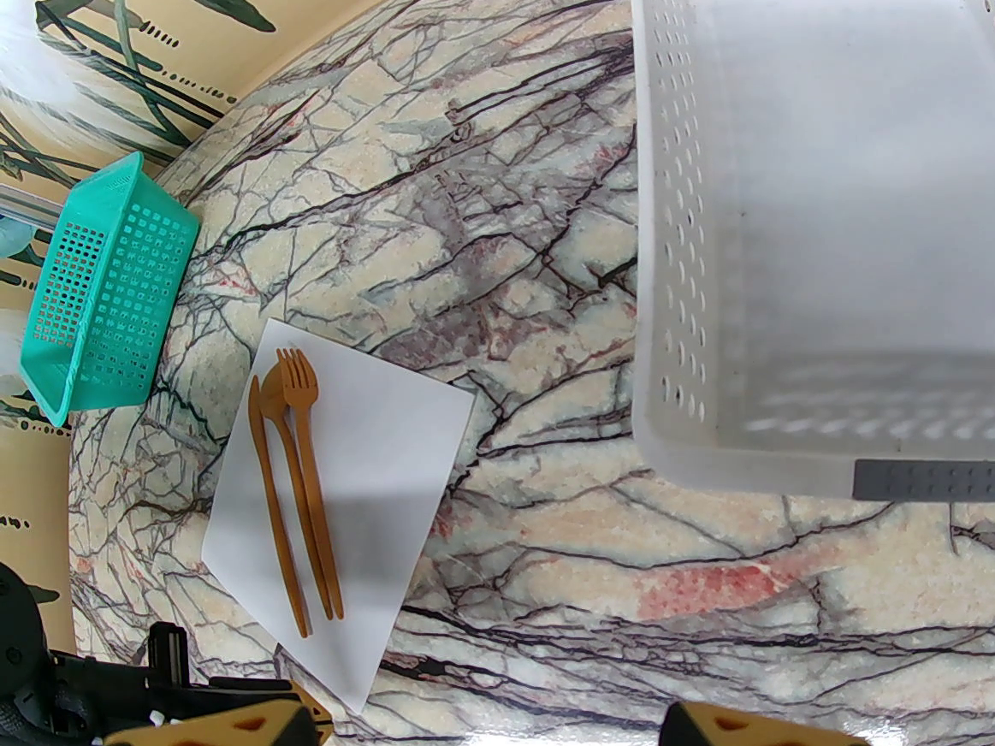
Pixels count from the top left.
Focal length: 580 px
**To blur out the fork near [298, 375] for privacy, which half of the image can stay sharp, left or right?**
right

**In a left-to-right mirrored copy of this picture, which half holds the part of the white basket near [868, 148]: left or right?**
left

**With col = int(2 * x / width), which index would the white basket near [868, 148] get, column 1 or column 0?**
column 1

**If the camera swivels sideways, in which direction, left or right, does the fork near [298, 375] get centred before it is lost?**
left

